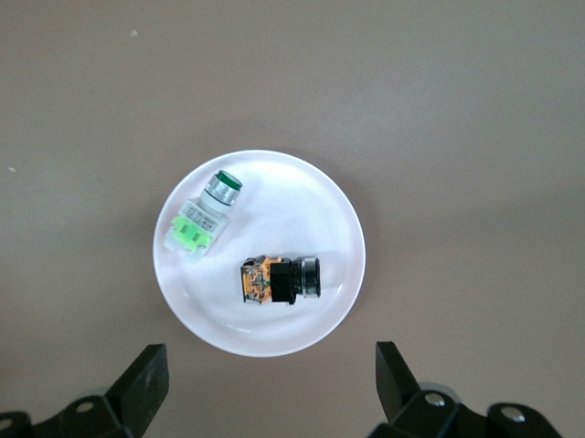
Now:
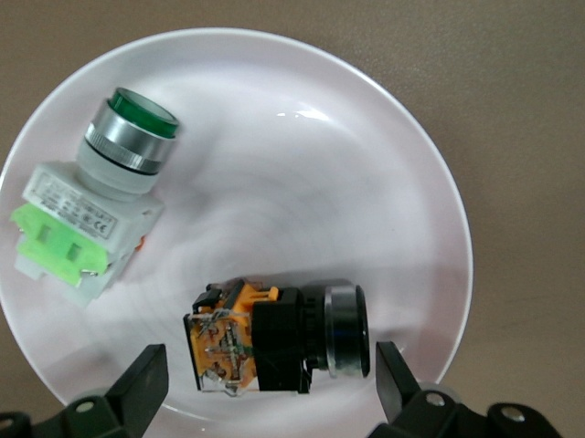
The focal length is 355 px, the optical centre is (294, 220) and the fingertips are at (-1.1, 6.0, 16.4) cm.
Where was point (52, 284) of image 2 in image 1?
[179, 253]
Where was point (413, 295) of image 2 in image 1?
[341, 264]
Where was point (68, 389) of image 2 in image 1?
[178, 308]
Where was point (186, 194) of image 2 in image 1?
[240, 215]
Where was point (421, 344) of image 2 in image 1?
[345, 287]
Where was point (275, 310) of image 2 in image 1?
[280, 265]
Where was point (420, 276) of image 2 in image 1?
[344, 255]
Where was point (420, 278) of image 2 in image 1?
[345, 256]
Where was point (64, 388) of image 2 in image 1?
[177, 307]
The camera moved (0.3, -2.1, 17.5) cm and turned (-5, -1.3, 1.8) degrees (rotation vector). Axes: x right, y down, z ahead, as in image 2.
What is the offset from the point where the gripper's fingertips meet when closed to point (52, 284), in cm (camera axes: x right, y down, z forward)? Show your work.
Same point in image 1: (179, 253)
Lens distortion: small
Corrected for the turn = (179, 253) rotated by (5, 1.3, -1.8) degrees = (189, 225)
Disparity in x = 189 - 52 = 137 px
Pixels from centre = 189 - 294 = -105 px
Depth = (focal length * move right - pixels from centre * move ahead) / disparity = (355 * 0.3 - (-105) * 17.5) / 137 = (106.5 - (-1837.5)) / 137 = 1944 / 137 = 14.2 cm
Right of the camera = (x - centre x) * depth / focal length = (52 - 294) * 14.2 / 355 = -9.7 cm
Down from the camera = (y - centre y) * depth / focal length = (284 - 220) * 14.2 / 355 = 2.6 cm
Offset = (right, down, depth) - fingertips = (-9.7, 2.6, 14.2) - (-1.1, 6.0, 16.4) = (-8.6, -3.4, -2.2) cm
Would the fingertips close on that exact spot? no
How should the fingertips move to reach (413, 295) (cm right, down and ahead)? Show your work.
Same point in image 1: (341, 264)
Lens distortion: small
Corrected for the turn = (341, 264) rotated by (5, 1.3, -1.8) degrees = (350, 231)
Disparity in y = 231 - 295 = -64 px
Pixels from centre = 231 - 220 = 11 px
Depth = (focal length * move down - pixels from centre * move ahead) / disparity = (355 * (-2.1) - 11 * 17.5) / (-64) = (-745.5 - 192.5) / (-64) = -938 / (-64) = 14.7 cm
Right of the camera = (x - centre x) * depth / focal length = (413 - 294) * 14.7 / 355 = 4.9 cm
Down from the camera = (y - centre y) * depth / focal length = (295 - 220) * 14.7 / 355 = 3.1 cm
Offset = (right, down, depth) - fingertips = (4.9, 3.1, 14.7) - (-1.1, 6.0, 16.4) = (6.0, -2.9, -1.7) cm
Would the fingertips close on that exact spot? no
